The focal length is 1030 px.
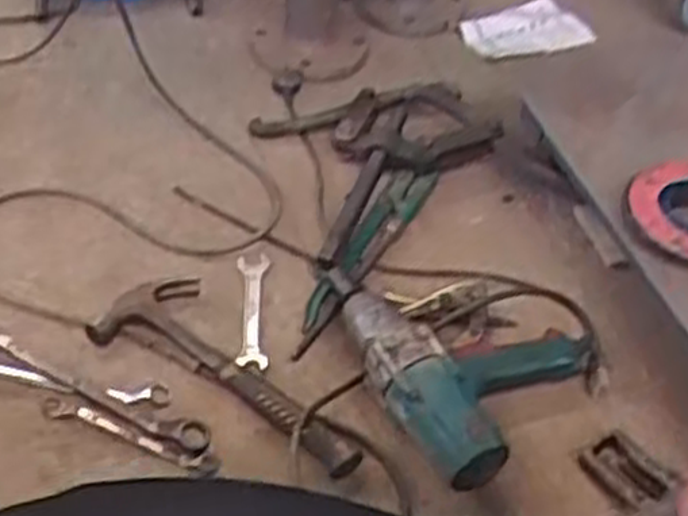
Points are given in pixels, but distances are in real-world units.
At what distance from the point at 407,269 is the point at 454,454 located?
306 mm

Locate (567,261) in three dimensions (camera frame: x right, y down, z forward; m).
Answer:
(0.270, 0.004, 1.277)

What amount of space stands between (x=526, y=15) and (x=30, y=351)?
1.031 metres

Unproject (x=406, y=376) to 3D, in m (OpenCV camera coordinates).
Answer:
(0.060, 0.116, 1.013)

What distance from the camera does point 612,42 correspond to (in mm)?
1538

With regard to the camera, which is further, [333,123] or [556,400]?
[333,123]

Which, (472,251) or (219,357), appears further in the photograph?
(472,251)

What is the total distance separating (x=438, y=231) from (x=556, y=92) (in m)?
0.271

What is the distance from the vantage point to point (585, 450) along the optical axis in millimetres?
1050

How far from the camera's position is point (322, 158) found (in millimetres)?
1379

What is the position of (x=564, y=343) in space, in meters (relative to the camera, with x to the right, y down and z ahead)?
(0.236, 0.092, 1.127)

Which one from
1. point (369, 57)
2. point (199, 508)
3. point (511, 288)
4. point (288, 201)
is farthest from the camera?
point (369, 57)

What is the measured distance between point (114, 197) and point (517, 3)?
813 mm

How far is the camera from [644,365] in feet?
3.698

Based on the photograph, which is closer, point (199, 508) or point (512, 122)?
point (199, 508)

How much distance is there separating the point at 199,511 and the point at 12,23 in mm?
1213

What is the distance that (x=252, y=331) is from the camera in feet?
3.718

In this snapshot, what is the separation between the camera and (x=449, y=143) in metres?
1.390

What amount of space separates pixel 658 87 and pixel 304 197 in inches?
19.39

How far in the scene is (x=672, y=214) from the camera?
1.145 metres

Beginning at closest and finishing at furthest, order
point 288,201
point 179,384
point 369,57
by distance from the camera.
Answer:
point 179,384, point 288,201, point 369,57

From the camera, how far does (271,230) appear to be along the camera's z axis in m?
1.268

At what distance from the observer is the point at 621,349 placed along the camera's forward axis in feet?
3.759
